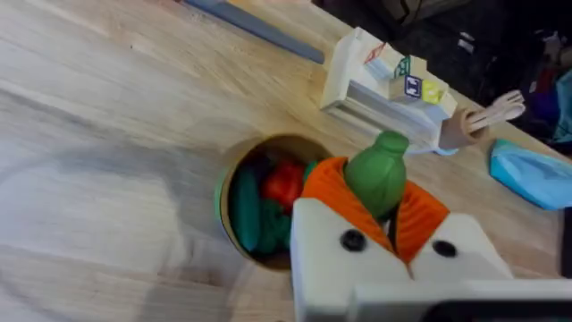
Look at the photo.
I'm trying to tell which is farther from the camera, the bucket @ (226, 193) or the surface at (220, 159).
the surface at (220, 159)
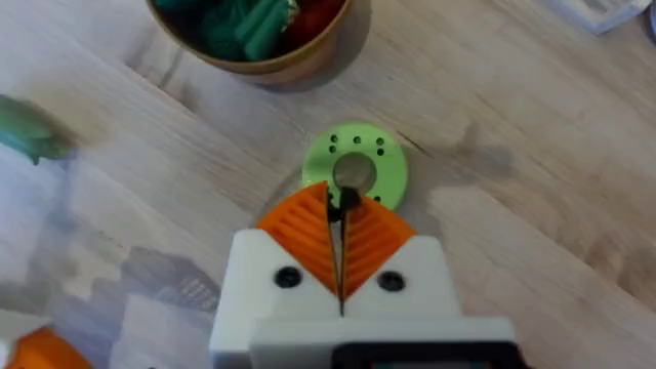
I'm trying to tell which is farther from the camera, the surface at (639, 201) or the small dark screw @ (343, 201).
the surface at (639, 201)
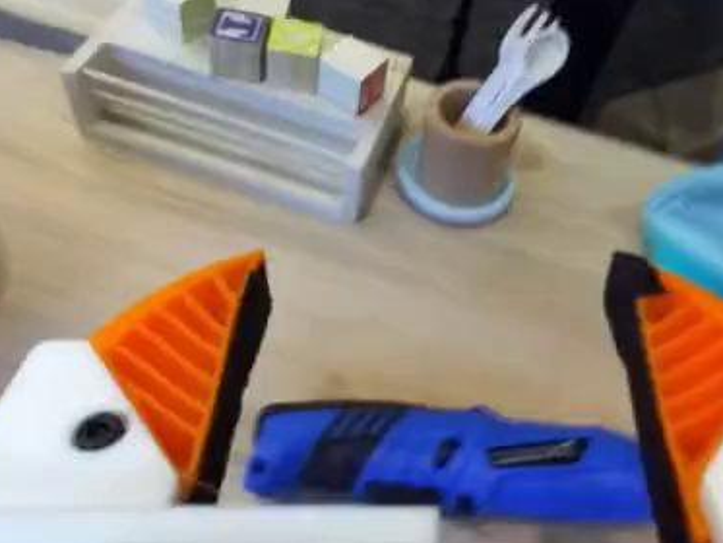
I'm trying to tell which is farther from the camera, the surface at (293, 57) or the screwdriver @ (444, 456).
the surface at (293, 57)
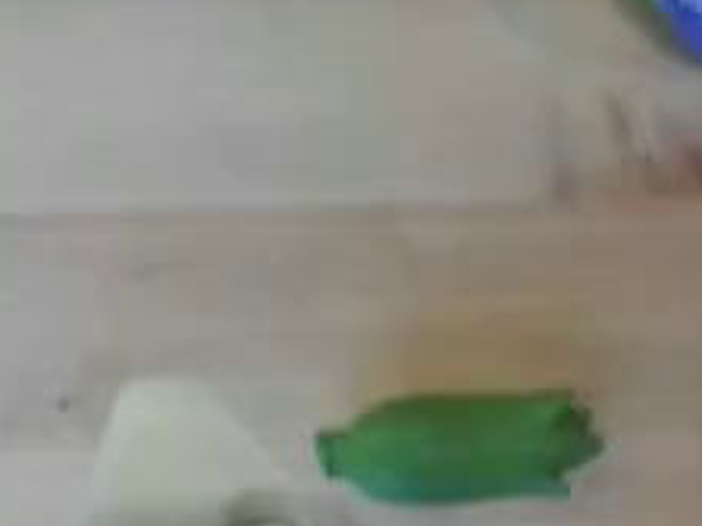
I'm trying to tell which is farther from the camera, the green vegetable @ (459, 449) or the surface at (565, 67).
the surface at (565, 67)
